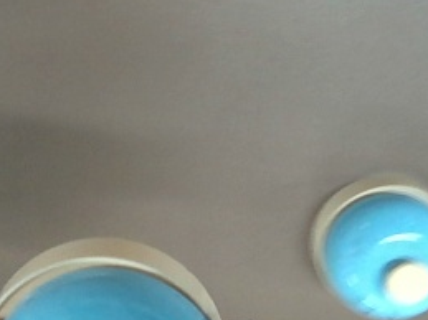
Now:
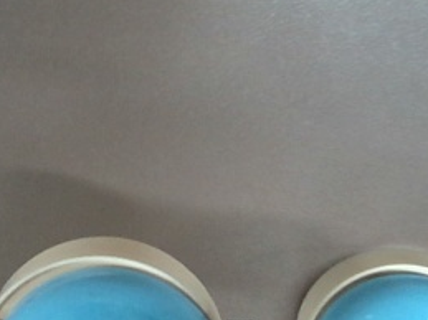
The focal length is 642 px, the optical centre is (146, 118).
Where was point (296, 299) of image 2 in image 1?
[310, 216]
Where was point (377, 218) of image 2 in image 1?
[370, 153]
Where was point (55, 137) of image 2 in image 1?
[126, 106]
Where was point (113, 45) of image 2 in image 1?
[167, 35]
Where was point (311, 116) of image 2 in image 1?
[318, 79]
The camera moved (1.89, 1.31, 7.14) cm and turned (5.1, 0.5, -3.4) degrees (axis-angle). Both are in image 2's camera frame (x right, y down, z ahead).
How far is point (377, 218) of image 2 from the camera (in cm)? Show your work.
Same point in image 1: (370, 153)
Lens distortion: small
Without the rotation = (370, 153) rotated by (-5.1, -0.5, 3.4) degrees = (362, 224)
Parallax in x = 362 - 377 = -15 px
Pixels from centre = 362 - 146 = 216 px
Depth = (focal length · move right - pixels from centre · move ahead) / parallax = (642 · 1.89 - 216 · 7.14) / (-15) = (1213.38 - 1542.24) / (-15) = -328.86 / (-15) = 21.9 cm
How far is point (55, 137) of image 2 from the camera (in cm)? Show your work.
Same point in image 1: (126, 106)
Lens distortion: small
Without the rotation = (126, 106) rotated by (-5.1, -0.5, 3.4) degrees = (119, 162)
Parallax in x = 119 - 55 = 64 px
Pixels from centre = 119 - 146 = -27 px
Depth = (focal length · move right - pixels from centre · move ahead) / parallax = (642 · 1.89 - (-27) · 7.14) / 64 = (1213.38 - (-192.78)) / 64 = 1406.16 / 64 = 22.0 cm
